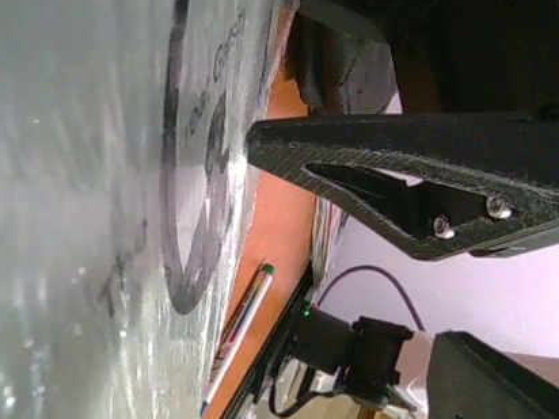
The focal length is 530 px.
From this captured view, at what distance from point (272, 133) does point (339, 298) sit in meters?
0.89

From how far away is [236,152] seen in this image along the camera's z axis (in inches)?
5.79

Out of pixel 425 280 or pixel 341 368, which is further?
pixel 425 280

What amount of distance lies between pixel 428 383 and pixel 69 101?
0.08 m

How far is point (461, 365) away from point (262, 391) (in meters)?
0.53

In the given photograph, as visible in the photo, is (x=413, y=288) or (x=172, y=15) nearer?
(x=172, y=15)

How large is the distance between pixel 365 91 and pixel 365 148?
147 millimetres

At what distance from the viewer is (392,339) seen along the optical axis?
1.896ft

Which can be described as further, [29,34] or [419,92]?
[419,92]

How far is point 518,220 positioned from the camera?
0.14 metres

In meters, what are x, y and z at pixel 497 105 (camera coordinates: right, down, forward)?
(0.064, -0.031, 0.160)

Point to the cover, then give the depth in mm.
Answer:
[4, 115], 59 mm

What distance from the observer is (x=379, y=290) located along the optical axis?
947mm

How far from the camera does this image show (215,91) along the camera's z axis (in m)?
0.12

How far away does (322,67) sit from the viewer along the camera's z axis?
0.762ft

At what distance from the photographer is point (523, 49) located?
0.15 metres

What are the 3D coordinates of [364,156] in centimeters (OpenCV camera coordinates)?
(1.9, -1.2, 12.5)

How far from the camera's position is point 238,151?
5.82 inches
